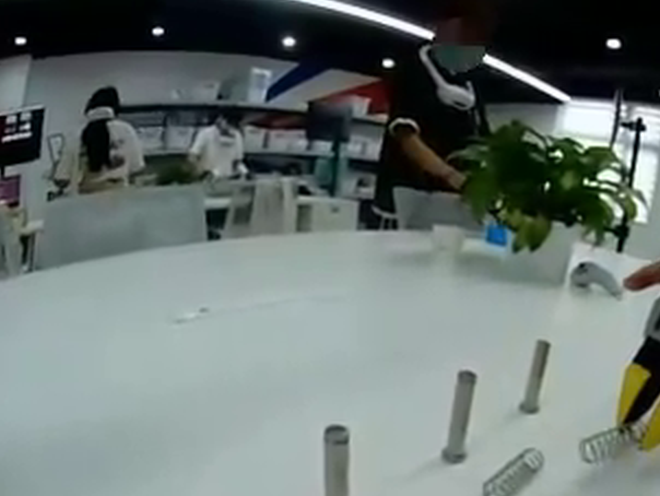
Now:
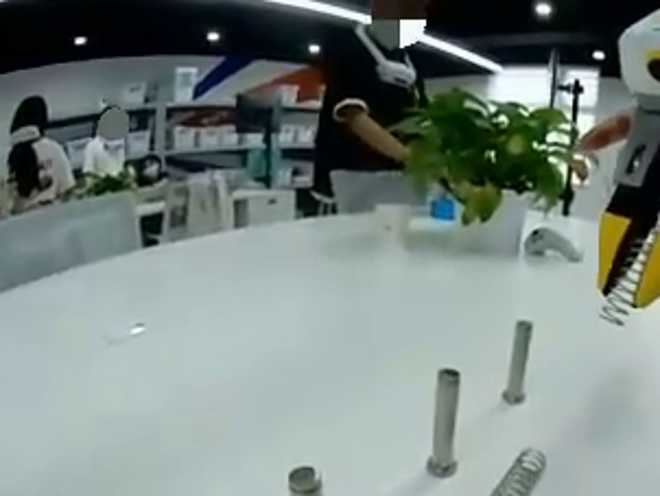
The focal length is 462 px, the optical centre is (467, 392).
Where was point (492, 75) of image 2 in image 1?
[560, 104]
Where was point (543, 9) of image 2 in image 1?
[613, 44]
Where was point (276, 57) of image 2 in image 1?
[349, 68]
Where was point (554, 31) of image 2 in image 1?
[622, 66]
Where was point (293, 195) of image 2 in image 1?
[356, 206]
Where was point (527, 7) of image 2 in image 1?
[598, 41]
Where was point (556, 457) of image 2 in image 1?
[554, 459]
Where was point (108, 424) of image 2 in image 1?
[168, 387]
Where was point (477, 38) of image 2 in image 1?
[547, 66]
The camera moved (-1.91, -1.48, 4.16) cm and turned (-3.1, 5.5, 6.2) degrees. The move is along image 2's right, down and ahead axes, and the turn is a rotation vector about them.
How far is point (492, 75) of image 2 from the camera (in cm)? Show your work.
In image 1: (560, 104)
Lens distortion: too large to triangulate
Estimated depth ≈ 460.1 cm
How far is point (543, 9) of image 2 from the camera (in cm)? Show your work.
In image 1: (613, 44)
Lens distortion: too large to triangulate
Estimated depth ≈ 335.5 cm
